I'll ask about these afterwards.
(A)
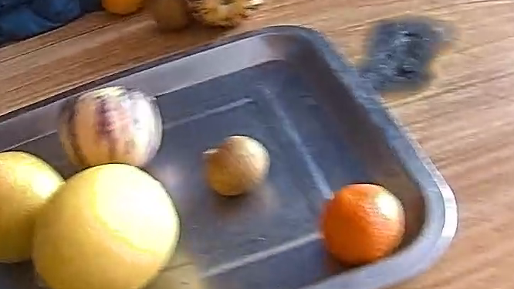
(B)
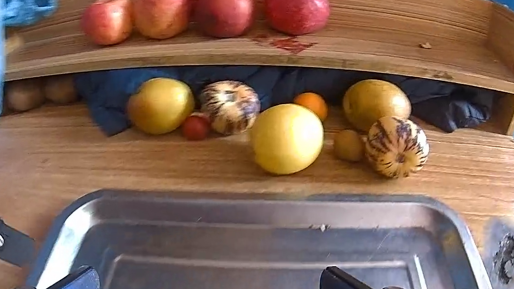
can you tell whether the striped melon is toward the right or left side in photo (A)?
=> left
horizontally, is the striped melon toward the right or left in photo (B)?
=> right
